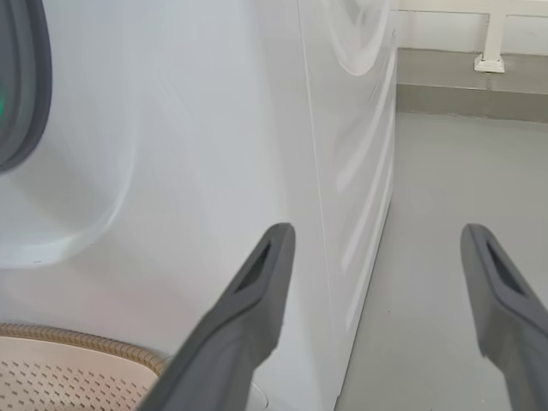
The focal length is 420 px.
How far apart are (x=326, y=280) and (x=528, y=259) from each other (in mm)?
433

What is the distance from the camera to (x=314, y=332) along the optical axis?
1.128 feet

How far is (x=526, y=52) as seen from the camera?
108.0 centimetres

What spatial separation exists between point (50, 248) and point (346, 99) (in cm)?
27.7

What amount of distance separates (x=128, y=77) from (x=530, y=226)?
67.0 centimetres

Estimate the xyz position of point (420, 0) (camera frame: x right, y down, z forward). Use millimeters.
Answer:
(360, -516, 1000)

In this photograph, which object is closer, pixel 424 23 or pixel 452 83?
pixel 452 83

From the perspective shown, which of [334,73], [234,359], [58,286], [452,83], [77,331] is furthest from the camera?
[452,83]

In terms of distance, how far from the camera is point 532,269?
58.8 cm

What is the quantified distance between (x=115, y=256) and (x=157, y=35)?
189 mm

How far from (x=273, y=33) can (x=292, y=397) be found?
33.4 centimetres

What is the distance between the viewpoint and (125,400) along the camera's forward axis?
18.15 inches

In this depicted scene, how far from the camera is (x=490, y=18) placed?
0.942m

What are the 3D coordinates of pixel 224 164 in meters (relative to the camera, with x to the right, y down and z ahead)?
(-0.028, -0.023, 0.250)

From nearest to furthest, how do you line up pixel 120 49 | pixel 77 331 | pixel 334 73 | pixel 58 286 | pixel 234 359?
1. pixel 234 359
2. pixel 120 49
3. pixel 334 73
4. pixel 58 286
5. pixel 77 331

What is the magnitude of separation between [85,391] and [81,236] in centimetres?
21.0

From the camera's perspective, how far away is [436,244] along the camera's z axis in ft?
2.178

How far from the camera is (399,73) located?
1.045 meters

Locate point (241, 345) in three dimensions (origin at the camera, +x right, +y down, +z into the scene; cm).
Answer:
(-0.6, 2.5, 7.7)

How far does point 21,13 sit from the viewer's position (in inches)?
10.27

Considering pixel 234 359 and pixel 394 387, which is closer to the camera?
pixel 234 359

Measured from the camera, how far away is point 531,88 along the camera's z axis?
35.79 inches

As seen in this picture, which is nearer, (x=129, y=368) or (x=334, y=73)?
(x=334, y=73)
